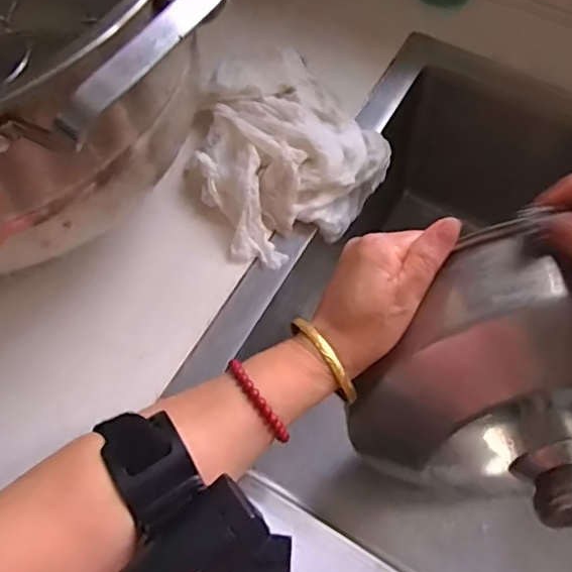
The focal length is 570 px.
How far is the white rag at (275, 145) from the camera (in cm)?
43.3
